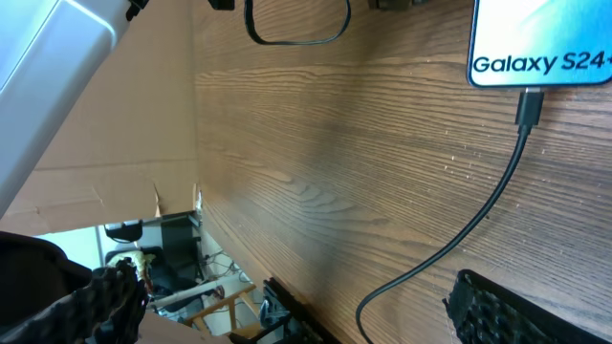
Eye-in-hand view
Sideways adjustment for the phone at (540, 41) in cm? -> About 13.9cm right, I think.
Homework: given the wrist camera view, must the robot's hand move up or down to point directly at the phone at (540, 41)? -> Up, toward the phone at (540, 41).
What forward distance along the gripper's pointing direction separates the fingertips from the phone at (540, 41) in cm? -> Roughly 12.6cm.
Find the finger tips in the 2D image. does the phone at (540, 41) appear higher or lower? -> The phone at (540, 41) is higher in the 2D image.
